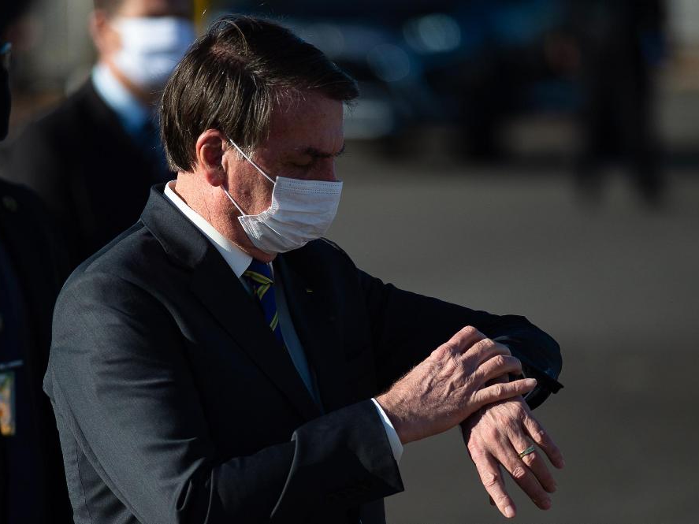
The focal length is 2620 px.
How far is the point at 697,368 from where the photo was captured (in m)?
15.0

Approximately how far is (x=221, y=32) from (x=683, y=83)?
4654 centimetres

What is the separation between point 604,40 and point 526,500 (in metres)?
15.9

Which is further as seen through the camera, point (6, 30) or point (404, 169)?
point (404, 169)

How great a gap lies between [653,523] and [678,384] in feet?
12.6

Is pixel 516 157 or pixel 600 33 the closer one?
pixel 600 33

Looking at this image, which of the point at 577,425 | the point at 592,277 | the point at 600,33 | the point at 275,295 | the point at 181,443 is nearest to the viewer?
the point at 181,443

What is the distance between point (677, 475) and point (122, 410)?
763 centimetres

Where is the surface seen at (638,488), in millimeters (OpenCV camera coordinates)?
(1259, 984, 11387)

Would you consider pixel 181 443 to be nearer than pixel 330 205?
Yes

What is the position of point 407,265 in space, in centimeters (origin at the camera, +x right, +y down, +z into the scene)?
(45, 2, 2040)

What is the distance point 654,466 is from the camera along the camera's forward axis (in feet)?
39.3

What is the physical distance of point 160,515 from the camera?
4.28 metres

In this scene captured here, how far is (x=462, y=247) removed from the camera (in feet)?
72.2

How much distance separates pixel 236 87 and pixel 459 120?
2623cm

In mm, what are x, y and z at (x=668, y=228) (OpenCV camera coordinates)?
(2839, -301, 23271)

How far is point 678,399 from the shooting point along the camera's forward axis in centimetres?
1386

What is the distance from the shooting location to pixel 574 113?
28853 mm

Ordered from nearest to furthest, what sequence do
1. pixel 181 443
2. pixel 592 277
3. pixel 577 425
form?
pixel 181 443 → pixel 577 425 → pixel 592 277

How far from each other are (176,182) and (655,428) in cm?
812

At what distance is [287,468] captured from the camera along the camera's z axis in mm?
4282

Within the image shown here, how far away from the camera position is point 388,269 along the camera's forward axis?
2012 cm

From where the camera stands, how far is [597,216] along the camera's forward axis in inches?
971
